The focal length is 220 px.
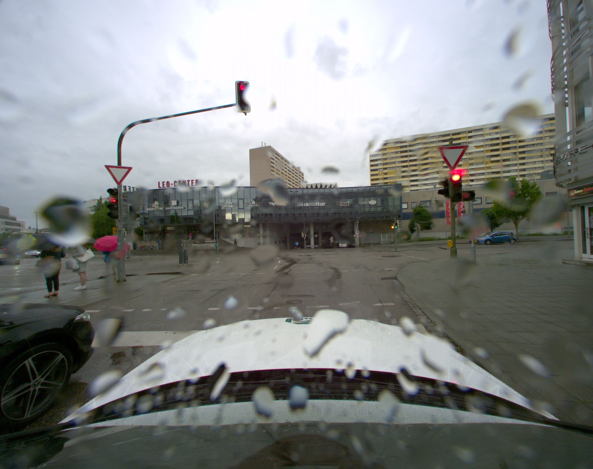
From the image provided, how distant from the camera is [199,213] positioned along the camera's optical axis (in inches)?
1673

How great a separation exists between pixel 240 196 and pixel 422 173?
40320mm

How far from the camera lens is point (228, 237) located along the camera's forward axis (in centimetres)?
4807

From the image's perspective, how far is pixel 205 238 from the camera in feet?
144

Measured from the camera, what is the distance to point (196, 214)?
140 feet

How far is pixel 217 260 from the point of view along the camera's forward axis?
1715 cm

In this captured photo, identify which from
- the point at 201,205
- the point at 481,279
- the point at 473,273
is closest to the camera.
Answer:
the point at 481,279

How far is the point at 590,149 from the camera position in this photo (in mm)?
7819

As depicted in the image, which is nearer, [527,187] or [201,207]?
[527,187]

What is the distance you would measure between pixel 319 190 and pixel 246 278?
41.1m

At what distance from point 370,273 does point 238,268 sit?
6596 millimetres

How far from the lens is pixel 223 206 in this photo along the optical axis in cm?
4267

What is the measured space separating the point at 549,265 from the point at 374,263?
6484 millimetres

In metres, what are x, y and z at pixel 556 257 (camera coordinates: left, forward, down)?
(-12.54, 10.89, 1.17)

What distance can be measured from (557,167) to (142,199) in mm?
17277

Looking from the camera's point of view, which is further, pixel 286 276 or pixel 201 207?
pixel 201 207

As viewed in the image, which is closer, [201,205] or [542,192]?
[542,192]

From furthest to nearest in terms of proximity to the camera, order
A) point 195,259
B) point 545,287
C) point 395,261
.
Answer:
point 195,259 > point 395,261 > point 545,287

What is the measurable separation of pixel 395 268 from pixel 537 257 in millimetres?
8098

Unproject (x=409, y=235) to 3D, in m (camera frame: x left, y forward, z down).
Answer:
(-22.13, 45.08, 0.57)

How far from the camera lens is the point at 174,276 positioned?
8.92 meters

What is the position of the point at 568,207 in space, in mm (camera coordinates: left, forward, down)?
(-11344, 9396, -1063)

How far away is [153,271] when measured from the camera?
9.99 meters
